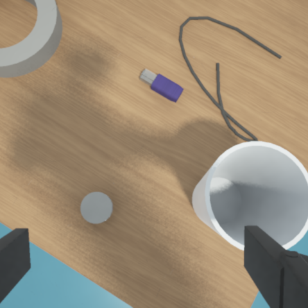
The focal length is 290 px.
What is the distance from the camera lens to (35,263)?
1157 millimetres

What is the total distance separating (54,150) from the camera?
0.296 m

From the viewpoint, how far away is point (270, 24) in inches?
13.33

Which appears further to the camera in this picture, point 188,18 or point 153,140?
point 188,18

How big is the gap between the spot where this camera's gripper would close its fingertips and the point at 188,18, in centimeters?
27.7

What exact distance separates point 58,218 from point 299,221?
21.0 cm

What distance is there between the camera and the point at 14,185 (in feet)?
0.942

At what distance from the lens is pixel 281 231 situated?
0.210m

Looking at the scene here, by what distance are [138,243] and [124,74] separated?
177 millimetres

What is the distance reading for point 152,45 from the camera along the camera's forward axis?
12.77 inches

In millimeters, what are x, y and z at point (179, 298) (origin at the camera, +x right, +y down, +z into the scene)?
(24, 137, 277)

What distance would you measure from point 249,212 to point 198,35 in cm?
20.0

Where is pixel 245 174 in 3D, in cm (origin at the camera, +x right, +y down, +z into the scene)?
(8.2, 1.8, 26.3)

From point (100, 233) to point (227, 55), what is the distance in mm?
234

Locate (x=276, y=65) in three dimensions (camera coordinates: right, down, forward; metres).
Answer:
(0.137, -0.099, 0.329)

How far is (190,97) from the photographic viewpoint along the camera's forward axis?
1.036ft

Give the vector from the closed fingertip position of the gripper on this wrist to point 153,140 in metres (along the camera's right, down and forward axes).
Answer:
(0.008, -0.060, 0.162)

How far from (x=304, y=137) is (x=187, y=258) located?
178 millimetres

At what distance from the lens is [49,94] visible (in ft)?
1.006

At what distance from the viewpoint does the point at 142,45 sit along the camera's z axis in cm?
32.4

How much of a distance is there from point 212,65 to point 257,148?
0.150 metres
